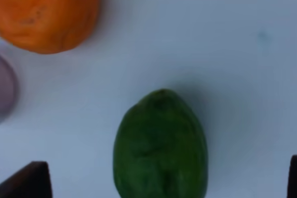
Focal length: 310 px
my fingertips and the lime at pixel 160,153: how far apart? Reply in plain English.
Something like 0.058 meters.
